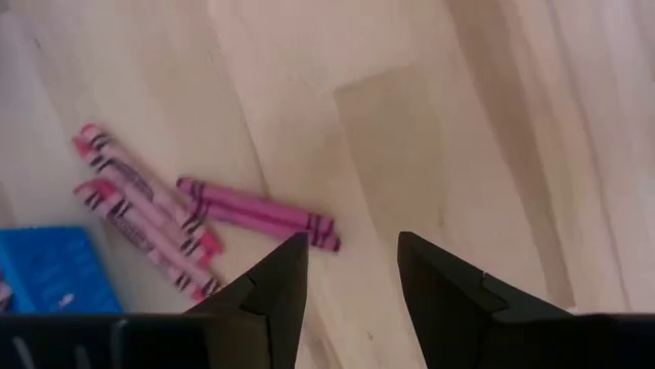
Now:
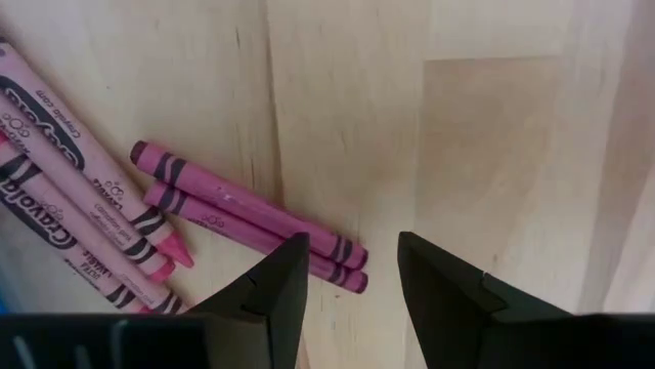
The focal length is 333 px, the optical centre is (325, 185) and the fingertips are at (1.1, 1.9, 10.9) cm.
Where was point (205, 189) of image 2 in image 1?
[219, 196]
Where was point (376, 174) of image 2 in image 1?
[326, 169]
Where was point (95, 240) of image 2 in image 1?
[164, 244]
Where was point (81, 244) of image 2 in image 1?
[156, 248]
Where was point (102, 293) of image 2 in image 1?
[172, 280]
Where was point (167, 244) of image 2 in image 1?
[204, 239]
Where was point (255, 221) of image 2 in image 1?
[255, 213]
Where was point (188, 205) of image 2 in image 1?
[212, 210]
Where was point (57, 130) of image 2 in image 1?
[140, 180]
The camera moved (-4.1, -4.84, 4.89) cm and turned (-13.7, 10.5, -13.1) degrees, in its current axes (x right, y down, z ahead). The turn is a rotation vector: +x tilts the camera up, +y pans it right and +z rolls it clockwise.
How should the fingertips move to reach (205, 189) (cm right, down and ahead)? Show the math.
In image 1: (219, 196)
Lens distortion: small
Without the rotation = (219, 196) rotated by (13.7, -10.5, 13.1) degrees = (152, 78)
Parallax in y = 78 - 189 = -111 px
Pixels from centre = 78 - 185 = -107 px
Depth = (focal length × move down - pixels from centre × move ahead) / parallax = (333 × (-4.84) - (-107) × 4.89) / (-111) = (-1611.72 - (-523.23)) / (-111) = -1088.49 / (-111) = 9.8 cm
Right of the camera = (x - centre x) × depth / focal length = (205 - 325) × 9.8 / 333 = -3.5 cm
Down from the camera = (y - centre y) × depth / focal length = (189 - 185) × 9.8 / 333 = 0.1 cm
From the fingertips = (right, down, depth) - fingertips = (-3.5, 0.1, 9.8) - (1.1, 1.9, 10.9) = (-4.6, -1.8, -1.1) cm
If I closed now, would that point be between the fingertips? no
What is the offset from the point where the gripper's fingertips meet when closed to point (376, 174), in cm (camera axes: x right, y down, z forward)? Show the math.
In image 1: (326, 169)
Lens distortion: small
Without the rotation = (326, 169) rotated by (13.7, -10.5, 13.1) degrees = (277, 80)
Parallax in x = 277 - 376 = -99 px
Pixels from centre = 277 - 325 = -48 px
Depth = (focal length × move right - pixels from centre × move ahead) / parallax = (333 × (-4.1) - (-48) × 4.89) / (-99) = (-1365.3 - (-234.72)) / (-99) = -1130.58 / (-99) = 11.4 cm
Right of the camera = (x - centre x) × depth / focal length = (376 - 325) × 11.4 / 333 = 1.7 cm
Down from the camera = (y - centre y) × depth / focal length = (174 - 185) × 11.4 / 333 = -0.4 cm
From the fingertips = (right, down, depth) - fingertips = (1.7, -0.4, 11.4) - (1.1, 1.9, 10.9) = (0.6, -2.3, 0.5) cm
If I closed now, would that point be between the fingertips? no
